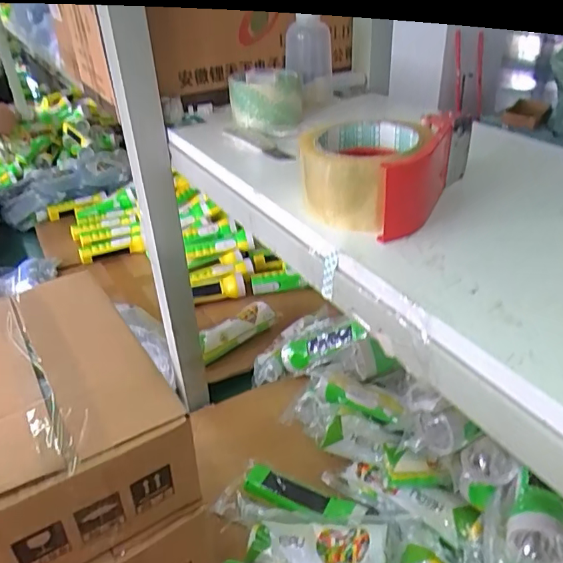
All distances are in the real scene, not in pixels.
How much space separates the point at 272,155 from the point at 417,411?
30.2 cm

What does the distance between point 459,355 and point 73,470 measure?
0.932ft

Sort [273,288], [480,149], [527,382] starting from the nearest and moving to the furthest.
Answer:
[527,382]
[480,149]
[273,288]

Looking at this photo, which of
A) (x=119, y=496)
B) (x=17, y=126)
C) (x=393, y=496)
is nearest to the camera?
(x=119, y=496)

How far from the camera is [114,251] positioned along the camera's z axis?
52.82 inches

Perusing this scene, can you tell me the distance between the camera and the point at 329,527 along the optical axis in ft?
1.97

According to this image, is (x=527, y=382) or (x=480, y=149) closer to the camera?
(x=527, y=382)

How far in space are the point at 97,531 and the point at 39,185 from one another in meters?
1.58

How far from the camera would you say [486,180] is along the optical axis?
0.44 meters

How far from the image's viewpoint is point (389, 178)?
1.082 feet

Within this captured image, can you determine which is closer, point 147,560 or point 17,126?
point 147,560

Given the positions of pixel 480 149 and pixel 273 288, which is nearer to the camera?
pixel 480 149

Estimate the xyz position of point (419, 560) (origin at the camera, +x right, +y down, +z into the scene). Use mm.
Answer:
(153, 309, 561)

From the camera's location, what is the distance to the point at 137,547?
441 mm

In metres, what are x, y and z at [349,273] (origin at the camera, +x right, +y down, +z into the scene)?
(0.047, -0.006, 0.353)

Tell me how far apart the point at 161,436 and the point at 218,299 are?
74.7cm

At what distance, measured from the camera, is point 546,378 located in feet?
0.81

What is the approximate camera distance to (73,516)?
38.5 cm

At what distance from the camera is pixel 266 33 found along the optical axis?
2.032 feet

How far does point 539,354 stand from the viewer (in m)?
0.26

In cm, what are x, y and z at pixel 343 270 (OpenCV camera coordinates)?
(4.4, -0.8, 36.0)

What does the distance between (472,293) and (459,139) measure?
0.17m

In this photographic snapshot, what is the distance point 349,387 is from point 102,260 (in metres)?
0.88
